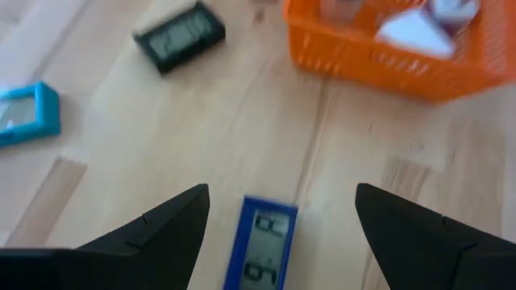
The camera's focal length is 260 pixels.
> What is the forward (approach-axis) distance from the jaw tips to the small blue clock at 256,268?
25 millimeters.
> Need the left-right offset of the orange tray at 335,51 wrt the fingertips.
Right by 39 millimeters.
> Relative to where the hand is now, is the small blue clock at 256,268 left or right?
Left.
> Wrist camera view: which way, up or down, to aim the gripper at the small blue clock at 256,268?
Down.
